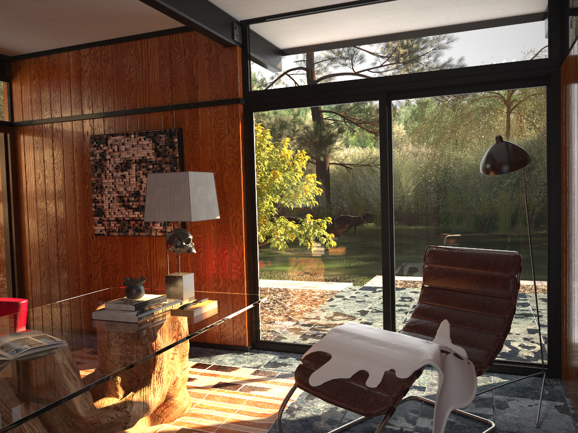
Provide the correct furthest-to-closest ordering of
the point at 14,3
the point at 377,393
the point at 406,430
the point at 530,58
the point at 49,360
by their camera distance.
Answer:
1. the point at 14,3
2. the point at 530,58
3. the point at 406,430
4. the point at 377,393
5. the point at 49,360

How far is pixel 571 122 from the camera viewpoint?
2.72 metres

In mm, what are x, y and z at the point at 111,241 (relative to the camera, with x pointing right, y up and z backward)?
(-1547, -214, -4362)

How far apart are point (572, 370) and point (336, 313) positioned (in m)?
1.55

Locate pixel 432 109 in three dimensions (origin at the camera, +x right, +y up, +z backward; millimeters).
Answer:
(984, 736, -3443)

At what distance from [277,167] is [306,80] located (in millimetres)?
676

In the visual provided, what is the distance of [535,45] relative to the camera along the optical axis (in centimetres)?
315

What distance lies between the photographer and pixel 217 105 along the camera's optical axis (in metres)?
3.89

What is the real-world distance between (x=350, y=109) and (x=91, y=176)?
229 centimetres

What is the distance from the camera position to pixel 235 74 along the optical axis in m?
3.84

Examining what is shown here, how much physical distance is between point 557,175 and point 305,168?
168cm

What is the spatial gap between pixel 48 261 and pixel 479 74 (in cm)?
397

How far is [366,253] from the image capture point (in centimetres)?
362

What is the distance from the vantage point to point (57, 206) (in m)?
4.56

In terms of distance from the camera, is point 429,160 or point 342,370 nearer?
point 342,370

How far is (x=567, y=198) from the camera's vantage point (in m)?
2.88

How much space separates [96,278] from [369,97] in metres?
2.82

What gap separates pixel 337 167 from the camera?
3665mm

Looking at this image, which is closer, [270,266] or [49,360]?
[49,360]

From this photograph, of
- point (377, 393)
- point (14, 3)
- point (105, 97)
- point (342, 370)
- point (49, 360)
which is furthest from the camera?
point (105, 97)

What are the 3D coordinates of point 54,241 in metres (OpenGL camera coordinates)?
(-2.16, -0.23, -4.60)

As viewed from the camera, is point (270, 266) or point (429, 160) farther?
point (270, 266)

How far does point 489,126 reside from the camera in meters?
3.31
